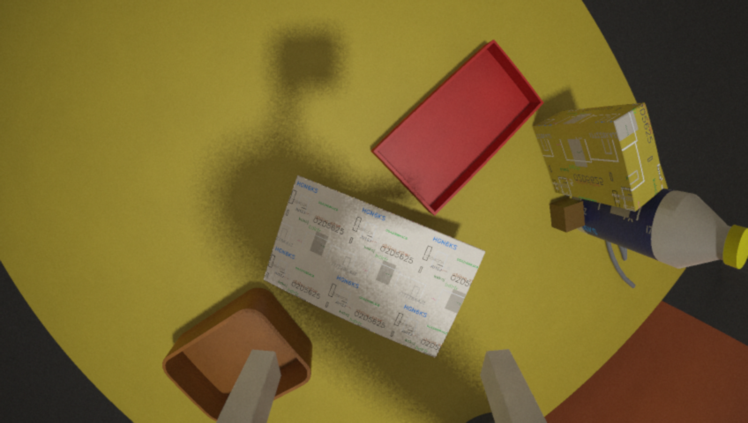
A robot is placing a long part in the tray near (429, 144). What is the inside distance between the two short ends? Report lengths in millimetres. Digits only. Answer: 145
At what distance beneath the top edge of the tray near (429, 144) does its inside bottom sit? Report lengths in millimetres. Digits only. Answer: 18
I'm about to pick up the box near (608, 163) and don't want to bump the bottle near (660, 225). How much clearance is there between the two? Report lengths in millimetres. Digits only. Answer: 5
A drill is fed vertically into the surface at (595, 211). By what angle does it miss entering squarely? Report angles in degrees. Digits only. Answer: 90
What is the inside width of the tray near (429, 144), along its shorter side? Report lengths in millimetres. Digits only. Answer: 70
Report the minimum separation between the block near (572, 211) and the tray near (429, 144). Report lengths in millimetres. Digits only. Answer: 88
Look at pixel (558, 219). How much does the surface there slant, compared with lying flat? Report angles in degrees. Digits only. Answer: 90
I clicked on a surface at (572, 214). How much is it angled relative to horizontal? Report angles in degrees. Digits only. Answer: 0
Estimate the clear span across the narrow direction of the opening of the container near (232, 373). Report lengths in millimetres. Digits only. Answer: 83
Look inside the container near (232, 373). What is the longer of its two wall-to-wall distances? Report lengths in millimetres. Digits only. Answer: 120
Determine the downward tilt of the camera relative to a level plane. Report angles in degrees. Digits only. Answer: 77
